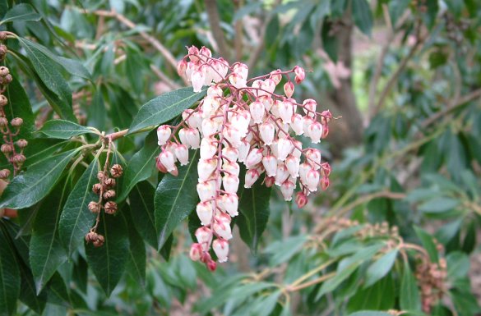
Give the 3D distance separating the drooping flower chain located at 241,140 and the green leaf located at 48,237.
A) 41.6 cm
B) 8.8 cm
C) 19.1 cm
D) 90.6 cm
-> B
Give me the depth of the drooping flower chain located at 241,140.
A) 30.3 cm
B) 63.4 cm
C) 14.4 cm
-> A
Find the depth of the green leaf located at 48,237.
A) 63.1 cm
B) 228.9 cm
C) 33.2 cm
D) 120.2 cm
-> C
